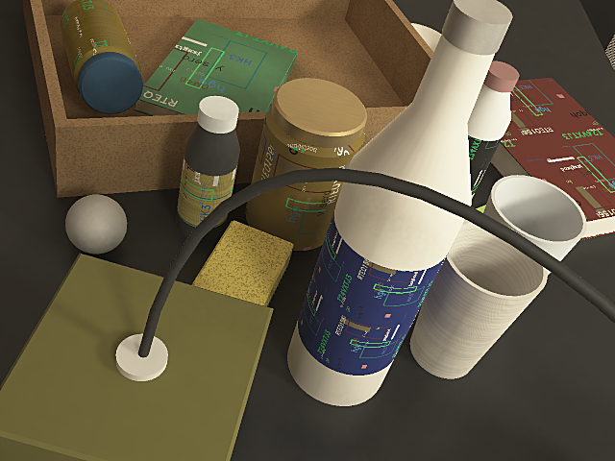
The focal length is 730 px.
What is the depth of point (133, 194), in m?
0.65
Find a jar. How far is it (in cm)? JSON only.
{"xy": [101, 57], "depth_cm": 64.3}
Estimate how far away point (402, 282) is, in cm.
44.2
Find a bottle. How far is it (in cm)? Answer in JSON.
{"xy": [209, 165], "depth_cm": 56.5}
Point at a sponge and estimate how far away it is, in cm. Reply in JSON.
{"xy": [246, 264], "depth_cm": 57.2}
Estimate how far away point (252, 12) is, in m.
0.90
